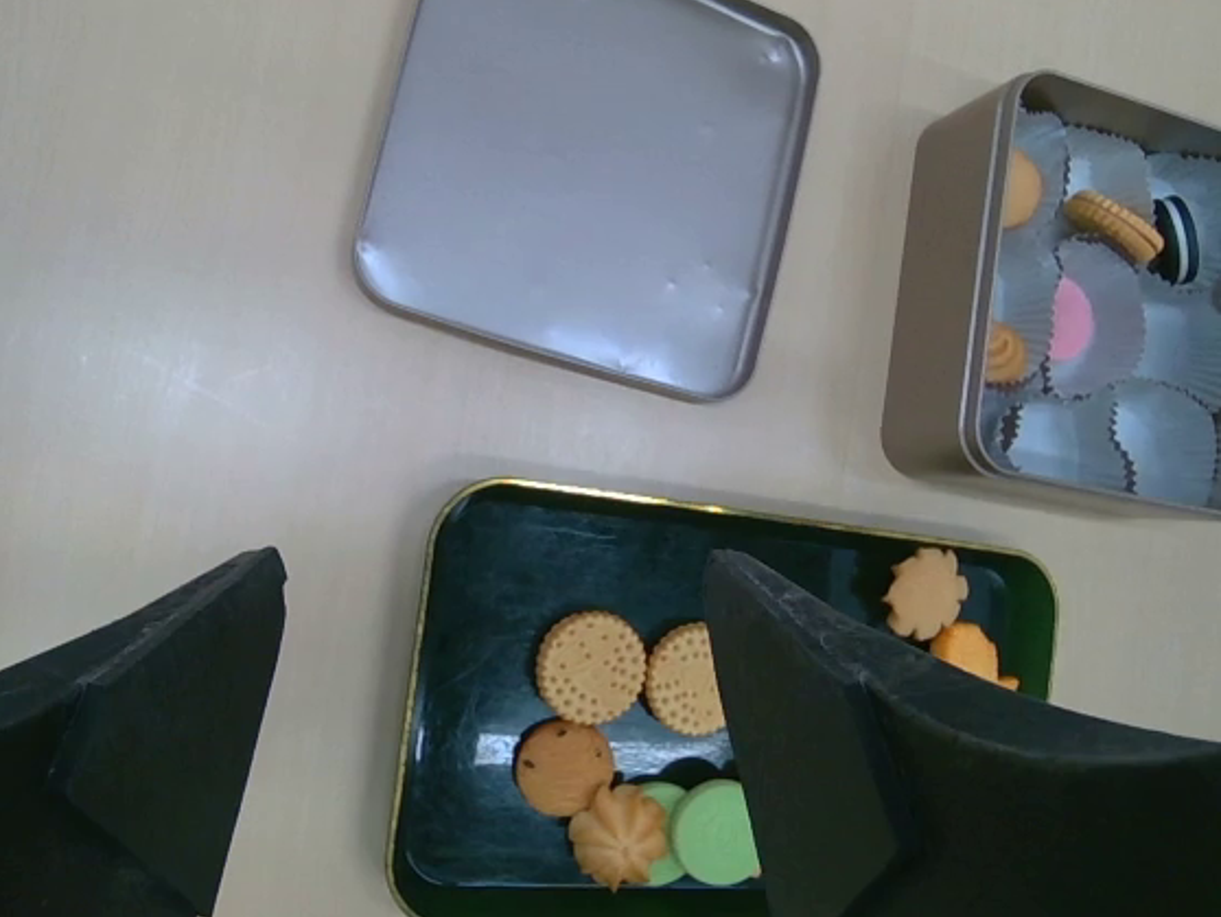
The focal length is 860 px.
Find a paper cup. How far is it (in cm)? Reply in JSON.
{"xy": [1165, 430], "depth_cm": 43.1}
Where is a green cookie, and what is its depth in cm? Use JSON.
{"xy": [712, 834], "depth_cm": 36.5}
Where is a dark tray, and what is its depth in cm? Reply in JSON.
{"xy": [524, 554], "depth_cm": 36.5}
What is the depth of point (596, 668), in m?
0.360
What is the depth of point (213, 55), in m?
0.335
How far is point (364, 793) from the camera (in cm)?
34.8
